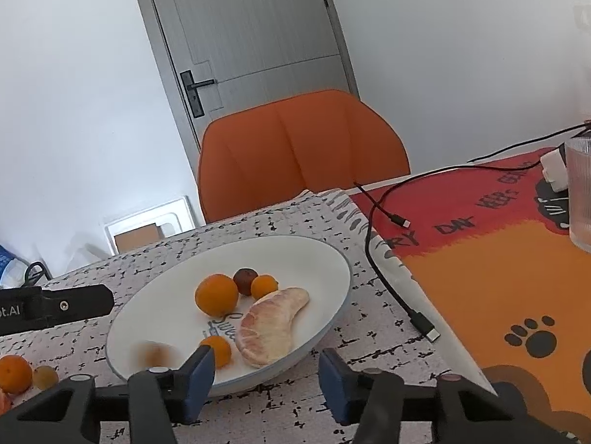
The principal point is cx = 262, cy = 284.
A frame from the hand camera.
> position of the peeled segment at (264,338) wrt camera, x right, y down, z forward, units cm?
(-0.1, 5.1, 25.8)
